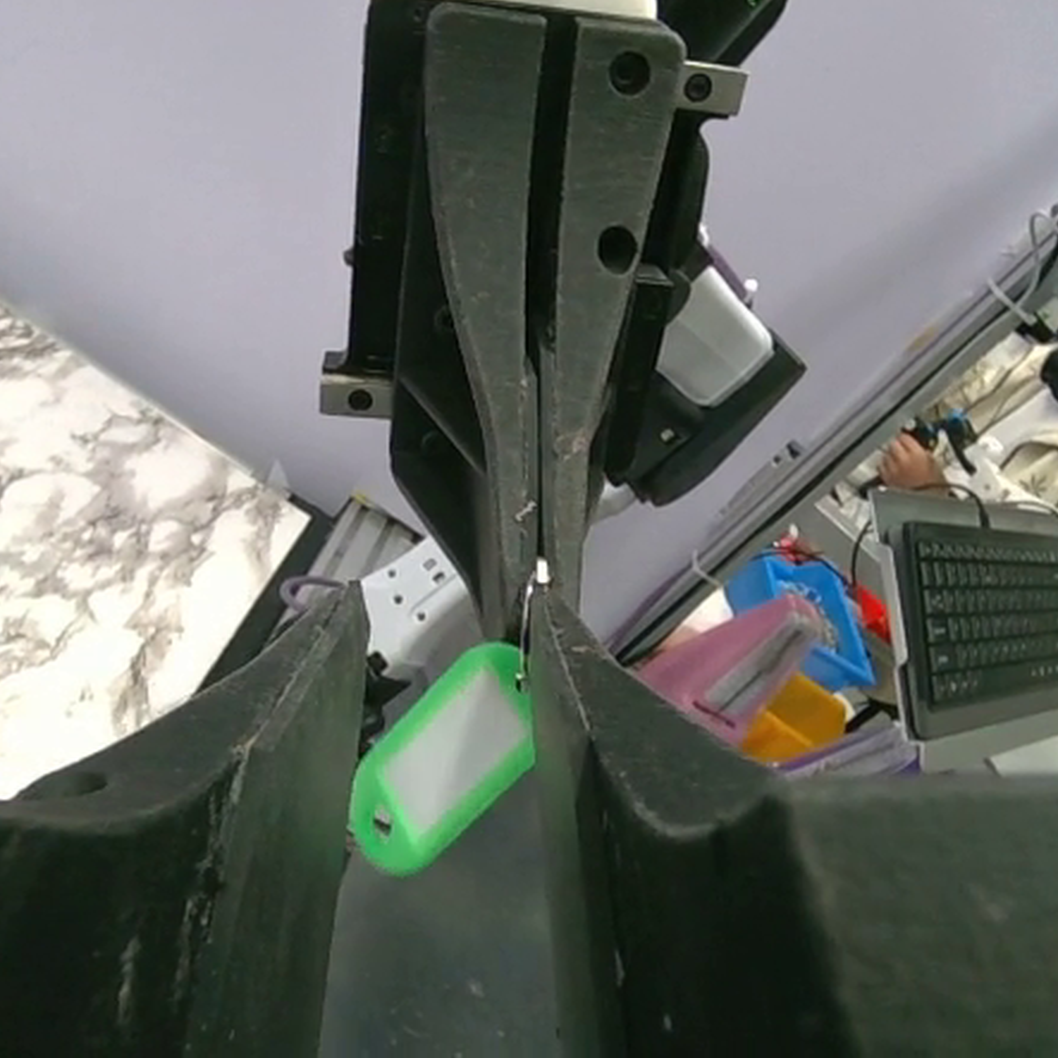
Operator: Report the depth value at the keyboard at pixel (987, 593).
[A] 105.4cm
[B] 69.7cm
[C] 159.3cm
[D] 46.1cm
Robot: [B]
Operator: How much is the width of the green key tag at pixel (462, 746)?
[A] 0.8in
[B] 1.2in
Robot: [A]
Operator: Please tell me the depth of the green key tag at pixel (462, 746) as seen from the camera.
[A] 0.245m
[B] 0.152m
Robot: [B]
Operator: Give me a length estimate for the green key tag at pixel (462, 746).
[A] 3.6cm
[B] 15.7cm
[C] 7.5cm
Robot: [A]
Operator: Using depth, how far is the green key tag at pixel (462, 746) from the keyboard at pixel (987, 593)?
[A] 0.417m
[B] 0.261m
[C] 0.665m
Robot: [C]
